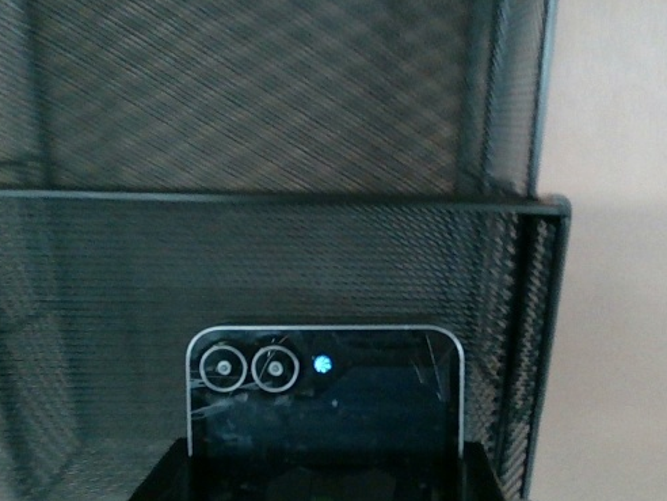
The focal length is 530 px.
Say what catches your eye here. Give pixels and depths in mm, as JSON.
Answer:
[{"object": "flip phone", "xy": [324, 405], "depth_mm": 140}, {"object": "basket", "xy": [270, 106], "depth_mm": 302}]

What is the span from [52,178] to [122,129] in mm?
51

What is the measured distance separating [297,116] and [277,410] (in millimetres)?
202

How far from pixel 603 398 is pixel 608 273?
0.091 meters

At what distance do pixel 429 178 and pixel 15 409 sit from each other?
26.0 centimetres

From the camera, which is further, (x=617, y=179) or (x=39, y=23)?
(x=617, y=179)

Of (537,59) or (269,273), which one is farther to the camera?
(269,273)

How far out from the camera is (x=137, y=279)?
1.047 feet

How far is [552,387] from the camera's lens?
346 millimetres

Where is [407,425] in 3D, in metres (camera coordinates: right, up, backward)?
(0.020, -0.047, -0.139)

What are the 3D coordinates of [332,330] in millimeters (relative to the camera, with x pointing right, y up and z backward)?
(0, -22, -141)

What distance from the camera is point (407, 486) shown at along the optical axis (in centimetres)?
13.8

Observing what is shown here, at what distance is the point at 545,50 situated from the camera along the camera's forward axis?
0.588 ft

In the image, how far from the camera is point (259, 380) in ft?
0.462

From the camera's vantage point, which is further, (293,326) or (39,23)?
(39,23)

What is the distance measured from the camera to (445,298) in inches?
12.62

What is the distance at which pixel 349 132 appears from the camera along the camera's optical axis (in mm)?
306

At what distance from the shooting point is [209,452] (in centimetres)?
14.2
